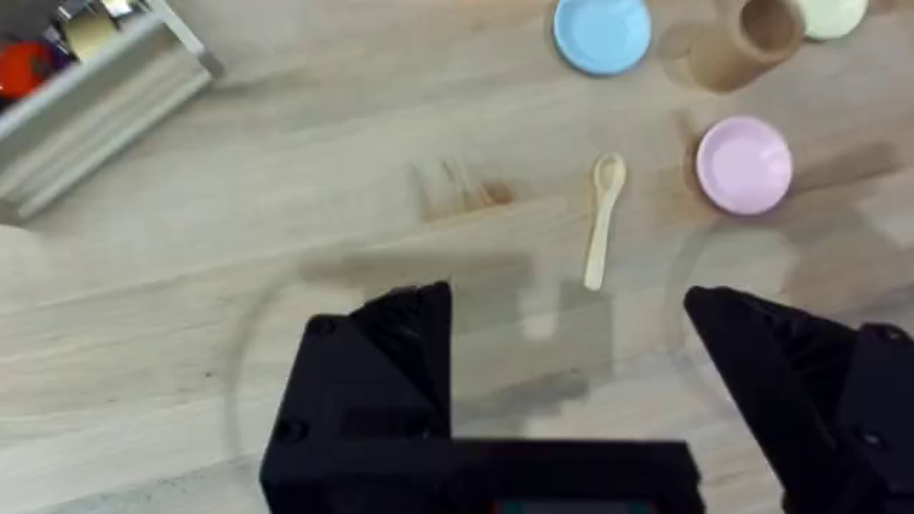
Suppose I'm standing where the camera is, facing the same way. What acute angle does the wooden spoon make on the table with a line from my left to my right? 75 deg.
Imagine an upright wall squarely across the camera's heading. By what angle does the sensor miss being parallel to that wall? 82 deg.
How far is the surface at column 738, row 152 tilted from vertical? 88 deg.
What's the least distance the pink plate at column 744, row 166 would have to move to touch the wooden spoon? 55 millimeters.
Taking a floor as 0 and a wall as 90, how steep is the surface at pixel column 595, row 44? 3 deg.
